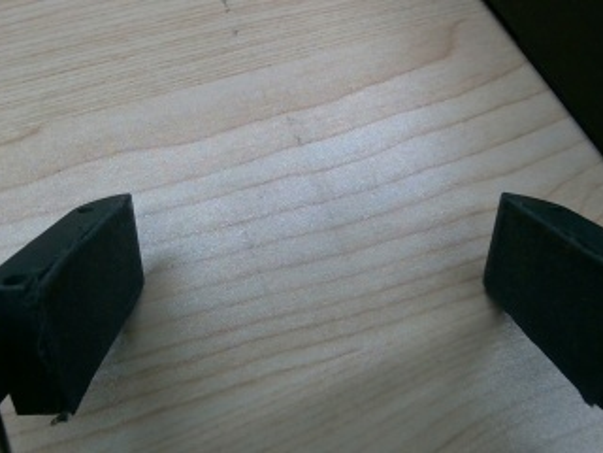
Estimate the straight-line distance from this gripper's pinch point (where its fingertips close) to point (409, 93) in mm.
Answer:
51

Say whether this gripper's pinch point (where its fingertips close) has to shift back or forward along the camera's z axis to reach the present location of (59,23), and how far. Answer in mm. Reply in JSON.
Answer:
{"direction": "forward", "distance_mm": 19}

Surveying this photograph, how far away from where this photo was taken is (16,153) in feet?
0.362

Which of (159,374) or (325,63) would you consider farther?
(325,63)

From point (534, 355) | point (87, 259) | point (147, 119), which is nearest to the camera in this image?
point (87, 259)

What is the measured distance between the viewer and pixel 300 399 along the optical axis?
0.089m

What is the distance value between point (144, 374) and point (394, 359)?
0.056 metres

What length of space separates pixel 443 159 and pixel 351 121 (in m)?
0.028

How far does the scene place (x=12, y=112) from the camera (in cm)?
11.6

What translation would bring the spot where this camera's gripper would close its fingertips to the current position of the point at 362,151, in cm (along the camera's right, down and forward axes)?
(1.1, -2.3, 0.3)

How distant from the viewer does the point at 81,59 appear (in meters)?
0.125

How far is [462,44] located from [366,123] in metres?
0.046

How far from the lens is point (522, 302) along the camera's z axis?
81mm

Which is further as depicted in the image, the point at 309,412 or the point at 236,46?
the point at 236,46

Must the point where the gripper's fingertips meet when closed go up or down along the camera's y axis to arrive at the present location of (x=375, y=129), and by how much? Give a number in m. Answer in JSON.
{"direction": "up", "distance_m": 0.030}

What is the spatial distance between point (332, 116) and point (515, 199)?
0.056 m

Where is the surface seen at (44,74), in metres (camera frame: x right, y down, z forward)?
(-0.079, -0.047, 0.122)

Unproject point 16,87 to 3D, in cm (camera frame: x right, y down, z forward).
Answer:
(-8.6, -4.2, 11.9)

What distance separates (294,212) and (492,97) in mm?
71

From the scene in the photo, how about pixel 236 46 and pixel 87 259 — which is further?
pixel 236 46

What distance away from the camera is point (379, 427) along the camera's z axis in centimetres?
8.7

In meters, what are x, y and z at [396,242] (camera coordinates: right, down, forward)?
(0.024, 0.004, 0.104)

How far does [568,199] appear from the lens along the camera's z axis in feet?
0.363

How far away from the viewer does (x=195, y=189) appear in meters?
0.108

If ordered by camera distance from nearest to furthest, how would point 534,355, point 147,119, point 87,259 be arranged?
point 87,259 < point 534,355 < point 147,119

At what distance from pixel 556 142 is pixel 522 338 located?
5.9 centimetres

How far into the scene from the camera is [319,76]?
0.125m
